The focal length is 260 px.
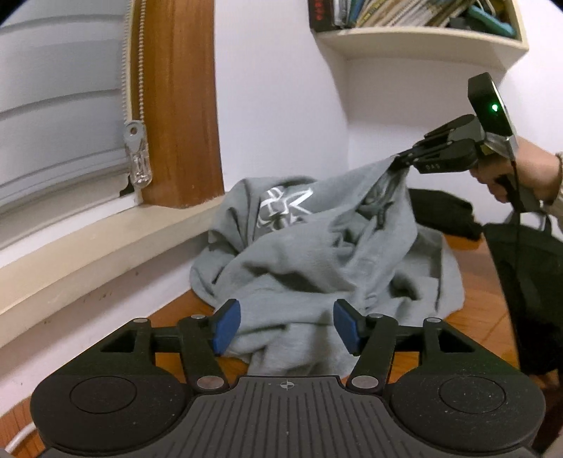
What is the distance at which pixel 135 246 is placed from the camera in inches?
9.11

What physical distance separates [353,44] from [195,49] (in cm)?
51.9

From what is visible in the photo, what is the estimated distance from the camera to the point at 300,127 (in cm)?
56.5

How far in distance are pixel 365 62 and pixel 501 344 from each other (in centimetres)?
84.0

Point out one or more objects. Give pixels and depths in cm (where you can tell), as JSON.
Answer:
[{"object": "dark bag", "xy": [528, 282]}, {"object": "grey sweatshirt", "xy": [317, 254]}, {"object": "wooden tabletop", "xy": [472, 317], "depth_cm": 24.5}, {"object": "black garment", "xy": [443, 211], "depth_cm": 51.3}, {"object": "window sill", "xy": [106, 254]}]

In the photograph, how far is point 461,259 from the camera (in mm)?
376

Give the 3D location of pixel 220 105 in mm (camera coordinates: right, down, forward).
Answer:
(-109, -210, 366)

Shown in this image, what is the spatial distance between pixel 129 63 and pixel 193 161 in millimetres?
187

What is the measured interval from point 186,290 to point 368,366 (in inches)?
12.93

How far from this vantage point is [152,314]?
0.293 metres

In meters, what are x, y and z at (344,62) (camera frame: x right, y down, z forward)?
(0.182, -0.575, 0.704)

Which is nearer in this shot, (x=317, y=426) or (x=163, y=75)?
(x=317, y=426)

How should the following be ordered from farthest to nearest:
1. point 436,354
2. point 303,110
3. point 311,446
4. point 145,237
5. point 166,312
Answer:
point 303,110
point 166,312
point 145,237
point 436,354
point 311,446

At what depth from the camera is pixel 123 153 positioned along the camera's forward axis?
11.49 inches

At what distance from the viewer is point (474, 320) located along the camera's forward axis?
0.783ft

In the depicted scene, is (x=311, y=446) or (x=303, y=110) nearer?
(x=311, y=446)

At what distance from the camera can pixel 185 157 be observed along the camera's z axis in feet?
1.004

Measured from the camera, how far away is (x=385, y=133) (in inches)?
29.46
